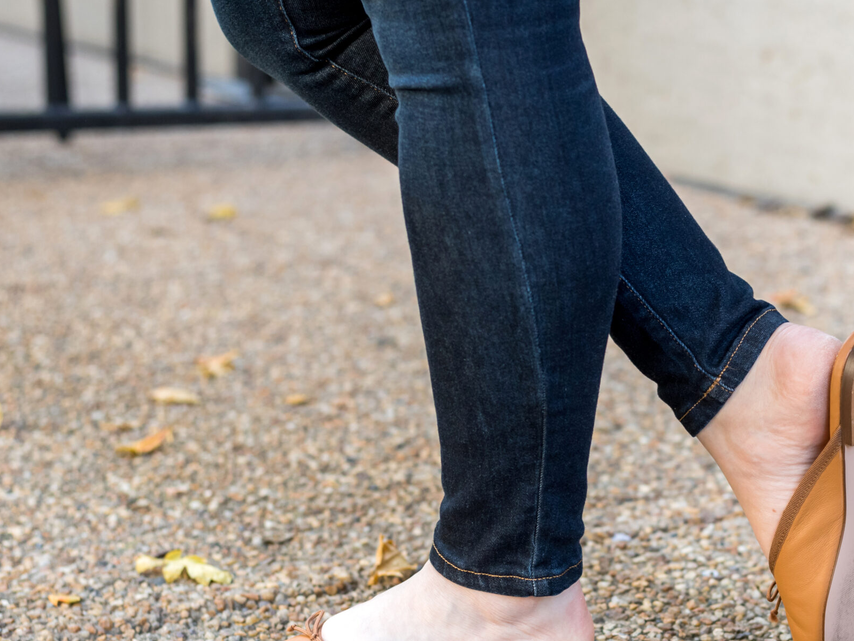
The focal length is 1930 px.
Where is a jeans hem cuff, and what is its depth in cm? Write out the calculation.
Position in the image: (506, 579)
Edge pixels: (435, 570), (574, 584)
Size in the image = √((574 − 435)² + (584 − 570)²) = 140 px
Physical size ≈ 9.0 cm
Distance from the camera = focal length × physical size / size in the image = 1930 × 9.0 / 140 = 124.1 cm
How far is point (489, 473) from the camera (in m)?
1.183
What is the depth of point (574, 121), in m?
1.136
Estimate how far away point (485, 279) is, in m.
1.136
